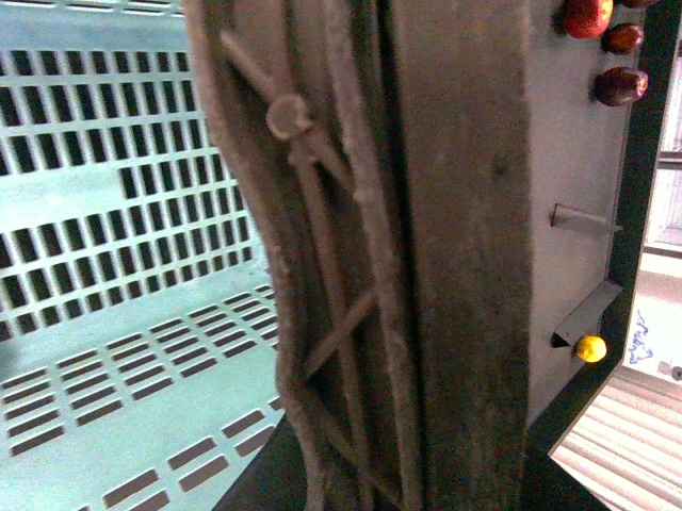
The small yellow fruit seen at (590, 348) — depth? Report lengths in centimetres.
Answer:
110.7 cm
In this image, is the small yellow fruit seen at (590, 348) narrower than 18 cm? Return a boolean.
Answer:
true
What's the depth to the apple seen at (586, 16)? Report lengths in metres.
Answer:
0.696 m
